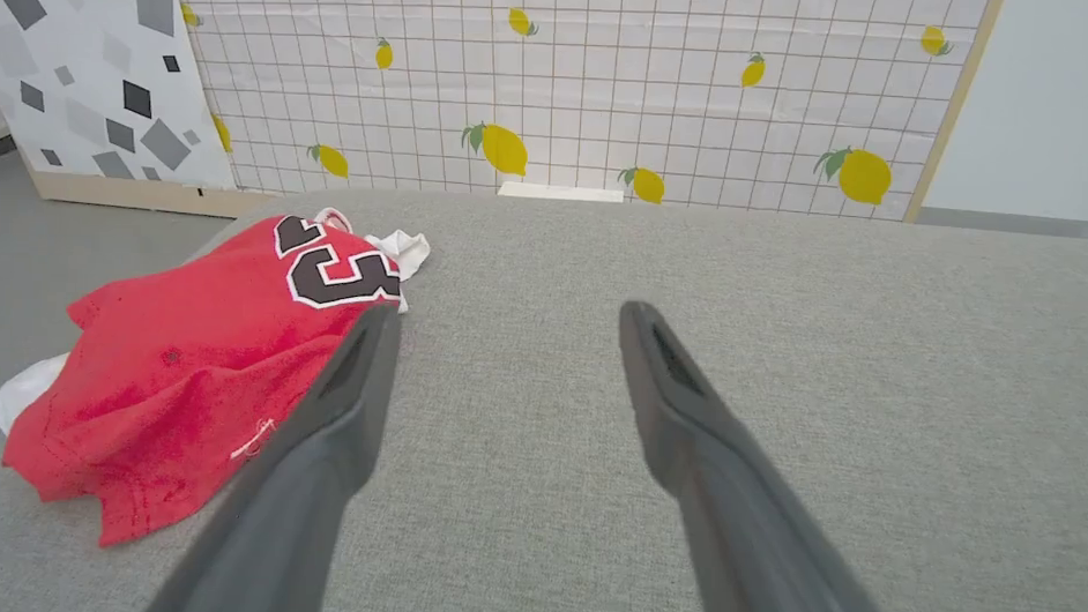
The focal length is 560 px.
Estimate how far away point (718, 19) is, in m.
0.81
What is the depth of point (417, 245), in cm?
38.5
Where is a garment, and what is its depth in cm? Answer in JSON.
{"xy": [202, 371], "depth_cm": 24.7}
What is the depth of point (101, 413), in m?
0.25
